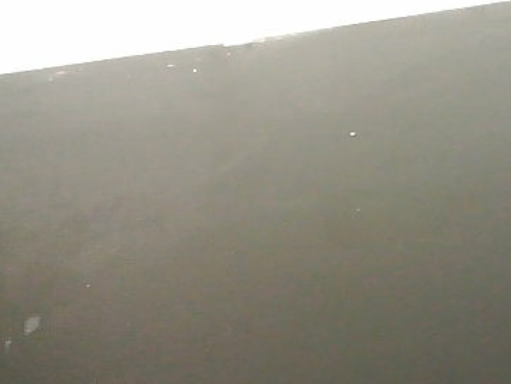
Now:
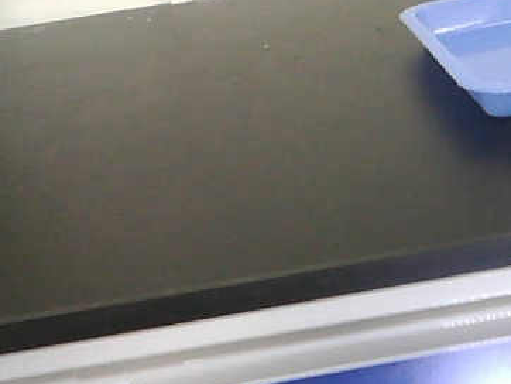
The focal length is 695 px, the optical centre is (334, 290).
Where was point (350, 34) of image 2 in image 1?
[475, 121]
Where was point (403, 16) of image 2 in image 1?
out of view
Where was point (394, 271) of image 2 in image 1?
out of view
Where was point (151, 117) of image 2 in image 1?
[184, 269]
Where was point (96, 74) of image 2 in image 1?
[114, 166]
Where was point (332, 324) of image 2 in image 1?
out of view
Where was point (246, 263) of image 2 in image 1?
out of view
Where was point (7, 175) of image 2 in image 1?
out of view
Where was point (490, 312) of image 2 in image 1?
out of view
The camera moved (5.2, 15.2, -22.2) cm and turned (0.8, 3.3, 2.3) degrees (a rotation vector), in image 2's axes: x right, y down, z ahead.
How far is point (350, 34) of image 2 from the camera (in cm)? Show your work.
Match in image 1: (475, 121)
Lens distortion: small
Corrected for the turn = (475, 121) rotated by (-0.8, -3.3, -2.3) degrees = (427, 128)
Shift in y = 128 − 34 = 94 px
Pixels from centre = 128 − 290 = -162 px
Depth = (focal length × move down − pixels from centre × move ahead) / shift = (695 × 15.2 − (-162) × (-22.2)) / 94 = (10564 − 3596.4) / 94 = 6967.6 / 94 = 74.1 cm
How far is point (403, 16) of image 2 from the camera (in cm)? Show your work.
Match in image 1: out of view, so can't triangulate
Estimated depth ≈ 66.9 cm
